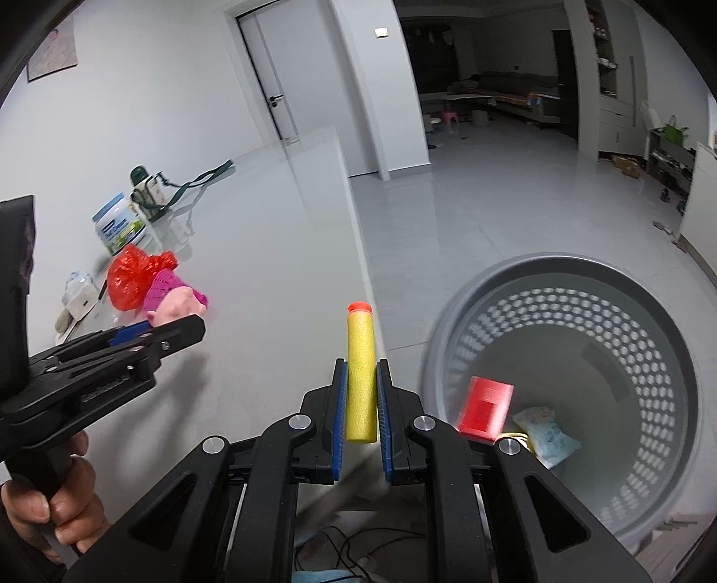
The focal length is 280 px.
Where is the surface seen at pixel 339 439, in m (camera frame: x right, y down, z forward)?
(-0.006, 0.040, 0.076)

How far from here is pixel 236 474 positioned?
6.0cm

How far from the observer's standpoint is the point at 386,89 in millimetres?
1627

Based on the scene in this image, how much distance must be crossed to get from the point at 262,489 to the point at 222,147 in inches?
79.37

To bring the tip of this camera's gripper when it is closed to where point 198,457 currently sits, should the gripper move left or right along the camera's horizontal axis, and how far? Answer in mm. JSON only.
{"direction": "left", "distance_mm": 44}

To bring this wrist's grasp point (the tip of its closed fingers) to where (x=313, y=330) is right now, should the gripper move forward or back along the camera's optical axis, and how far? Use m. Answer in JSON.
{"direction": "forward", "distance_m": 0.068}

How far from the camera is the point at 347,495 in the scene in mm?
122

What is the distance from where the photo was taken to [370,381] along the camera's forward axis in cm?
11.5

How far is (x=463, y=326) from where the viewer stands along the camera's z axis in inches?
8.26

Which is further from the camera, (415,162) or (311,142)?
(415,162)

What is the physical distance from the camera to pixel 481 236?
139.8 centimetres

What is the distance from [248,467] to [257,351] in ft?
0.47

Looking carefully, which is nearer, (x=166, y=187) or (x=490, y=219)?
(x=166, y=187)

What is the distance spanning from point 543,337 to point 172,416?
38.0cm

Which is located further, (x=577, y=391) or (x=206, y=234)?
(x=206, y=234)

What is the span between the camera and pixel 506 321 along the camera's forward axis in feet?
0.85

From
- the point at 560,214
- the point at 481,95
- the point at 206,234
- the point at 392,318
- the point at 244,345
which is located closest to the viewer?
the point at 244,345

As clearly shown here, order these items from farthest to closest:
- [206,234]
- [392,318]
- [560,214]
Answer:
[560,214], [392,318], [206,234]

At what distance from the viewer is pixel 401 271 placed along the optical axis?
1.35 m

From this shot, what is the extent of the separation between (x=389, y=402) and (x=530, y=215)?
1820 millimetres

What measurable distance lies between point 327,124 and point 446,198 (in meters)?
1.27

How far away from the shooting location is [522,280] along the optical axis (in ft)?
0.75

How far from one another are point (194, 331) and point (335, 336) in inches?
3.75

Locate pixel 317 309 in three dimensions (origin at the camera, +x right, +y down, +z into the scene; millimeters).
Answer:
(-32, 3, 210)

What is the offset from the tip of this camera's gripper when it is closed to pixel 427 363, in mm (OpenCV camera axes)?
(45, 3, 51)

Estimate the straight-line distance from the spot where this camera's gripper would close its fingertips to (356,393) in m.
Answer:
0.02

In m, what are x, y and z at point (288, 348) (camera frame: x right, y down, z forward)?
(-0.051, 0.030, 0.192)
